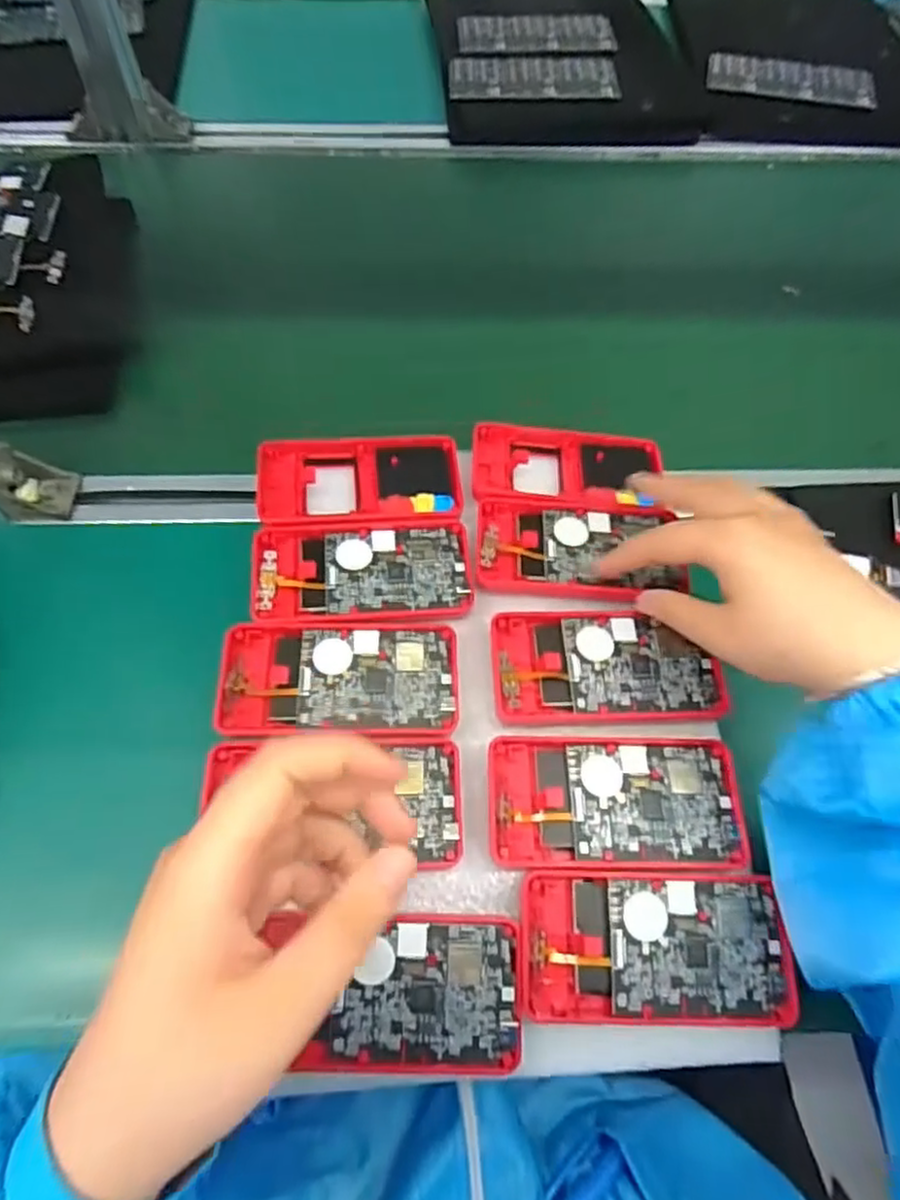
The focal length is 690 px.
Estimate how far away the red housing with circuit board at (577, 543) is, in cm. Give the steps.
Edges: (474, 554), (687, 570)
Real size ≈ 12.5 cm
Apparent size = √((687 - 474)² + (570 - 554)²) = 214 px
Depth = focal length × real size / apparent size = 690 × 12.5 / 214 = 40.3 cm
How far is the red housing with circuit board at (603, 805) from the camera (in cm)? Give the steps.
Edges: (489, 803), (741, 805)
Real size ≈ 12.1 cm
Apparent size = √((741 - 489)² + (805 - 803)²) = 252 px
Depth = focal length × real size / apparent size = 690 × 12.1 / 252 = 33.1 cm
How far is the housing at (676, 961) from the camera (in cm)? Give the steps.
Edges: (521, 949), (791, 952)
Real size ≈ 12.2 cm
Apparent size = √((791 - 521)² + (952 - 949)²) = 270 px
Depth = focal length × real size / apparent size = 690 × 12.2 / 270 = 31.2 cm
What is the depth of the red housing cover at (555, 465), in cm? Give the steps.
Edges: (471, 462), (661, 470)
Real size ≈ 12.2 cm
Apparent size = √((661 - 471)² + (470 - 462)²) = 190 px
Depth = focal length × real size / apparent size = 690 × 12.2 / 190 = 44.3 cm
